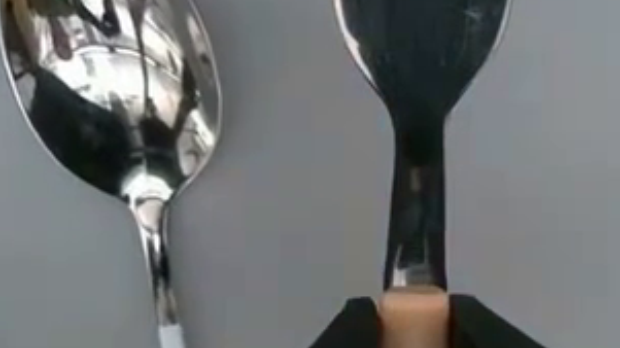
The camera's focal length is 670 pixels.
In this photo, of pixel (38,11) and pixel (17,326), the one closer to the camera is pixel (38,11).
The camera sees pixel (44,23) at a depth of twelve centimetres.
The distance from the camera to the spoon located at (106,42) is twelve centimetres.
Measured from the camera, pixel (272,330) is fifteen centimetres away.
